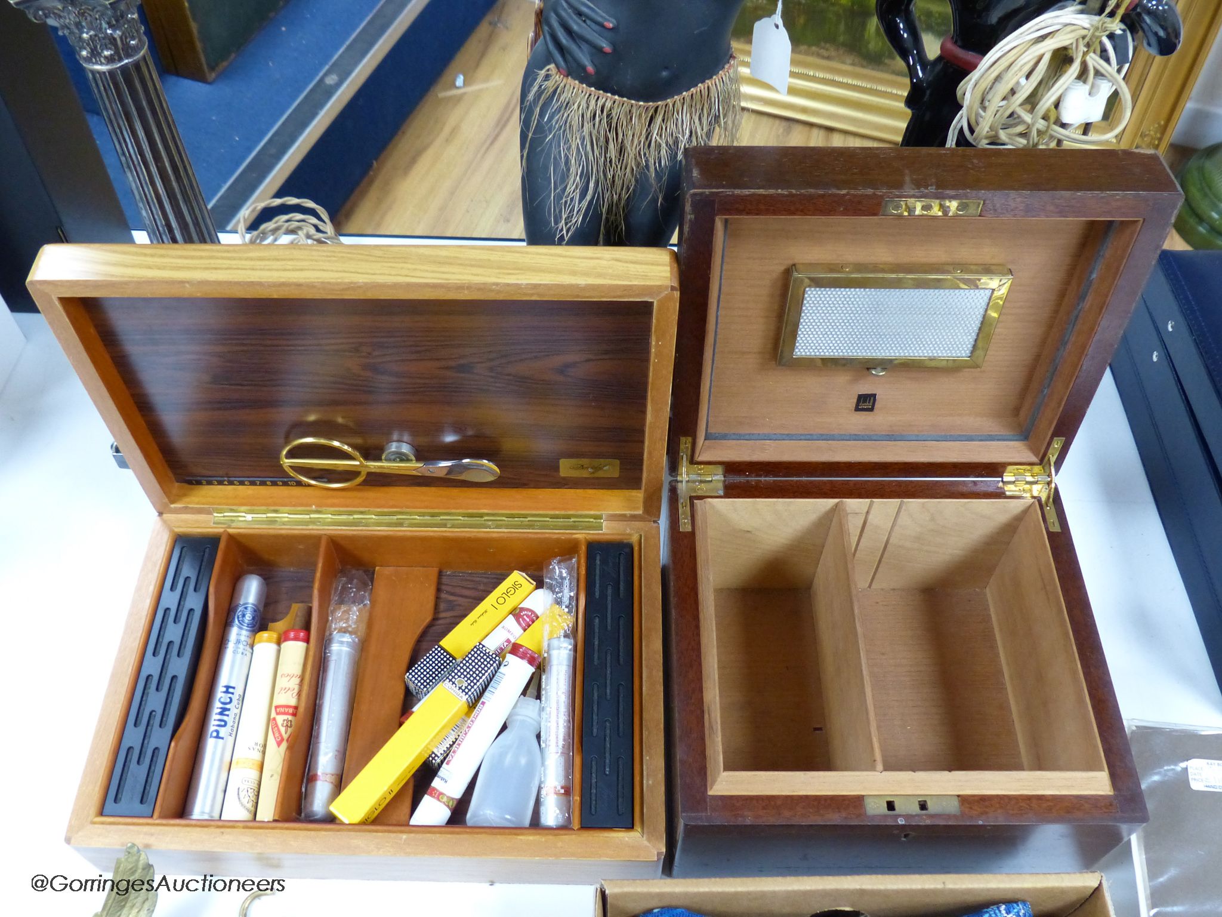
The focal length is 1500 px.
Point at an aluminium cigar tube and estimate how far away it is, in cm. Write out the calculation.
Pixel: (226, 701)
Edges: (199, 816), (253, 574)
Size in pixels = √((253 − 199)² + (816 − 574)²) = 248 px
Real size ≈ 14.0 cm
Depth = focal length × real size / size in pixels = 1500 × 14.0 / 248 = 84.7 cm
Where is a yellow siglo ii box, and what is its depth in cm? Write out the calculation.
Pixel: (419, 736)
Edges: (339, 819), (554, 606)
Size in pixels = √((554 − 339)² + (819 − 606)²) = 303 px
Real size ≈ 16.8 cm
Depth = focal length × real size / size in pixels = 1500 × 16.8 / 303 = 83.2 cm
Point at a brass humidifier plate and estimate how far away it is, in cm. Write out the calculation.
Pixel: (892, 316)
Edges: (784, 320), (1000, 308)
Size in pixels = √((1000 − 784)² + (320 − 308)²) = 216 px
Real size ≈ 12.0 cm
Depth = focal length × real size / size in pixels = 1500 × 12.0 / 216 = 83.3 cm
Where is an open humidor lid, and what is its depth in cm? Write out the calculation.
Pixel: (376, 372)
Edges: (64, 347), (670, 387)
Size in pixels = √((670 − 64)² + (387 − 347)²) = 607 px
Real size ≈ 32.9 cm
Depth = focal length × real size / size in pixels = 1500 × 32.9 / 607 = 81.3 cm
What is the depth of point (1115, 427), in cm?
104.5
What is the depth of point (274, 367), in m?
0.82
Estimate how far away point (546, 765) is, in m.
0.83
